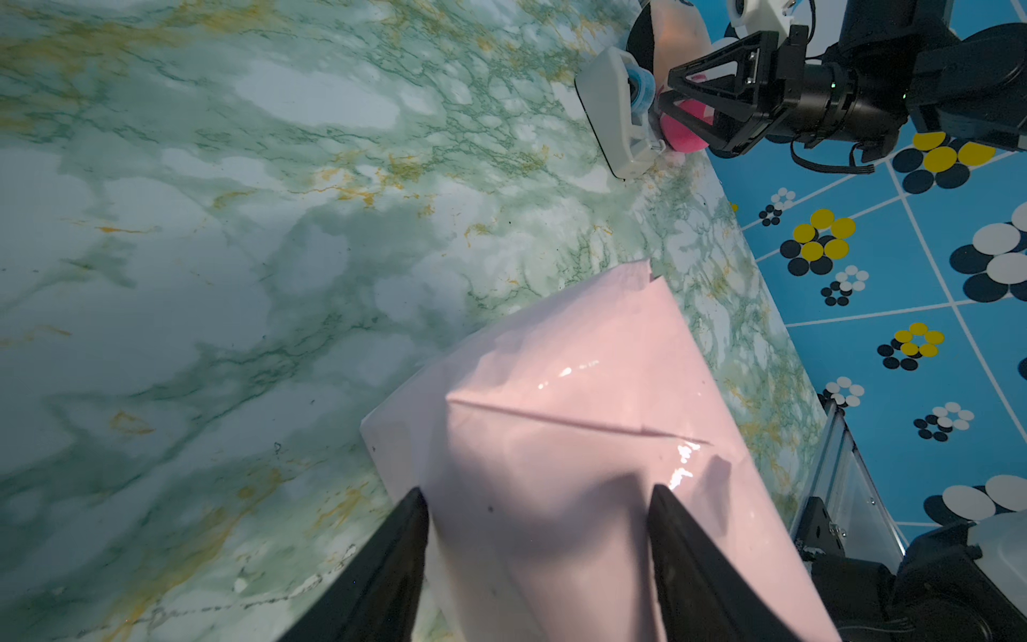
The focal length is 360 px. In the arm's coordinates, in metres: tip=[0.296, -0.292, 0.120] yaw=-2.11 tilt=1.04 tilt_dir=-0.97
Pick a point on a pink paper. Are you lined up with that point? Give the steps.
Pink paper: pixel (572, 409)
Spot straight below the gripper: (532, 506)
Offset right in the image ≈ -0.003 m
Offset up in the image ≈ 0.020 m
Image right, in the arm's axes = (cos(yaw), sin(yaw)) = (cos(-2.11), sin(-2.11)) = (-0.513, -0.858)
Image up, in the arm's axes = (-sin(yaw), cos(yaw)) = (0.858, -0.513)
Move = offset right × image right + offset up × image up = -0.003 × (-0.513, -0.858) + 0.020 × (0.858, -0.513) = (0.019, -0.008) m
New position = tip + move = (0.296, -0.292) + (0.019, -0.008) = (0.315, -0.300) m
Length of the move = √(0.019² + (-0.008)²) = 0.021 m
Lined up (within 0.02 m)? 0.021 ≥ 0.02, so no
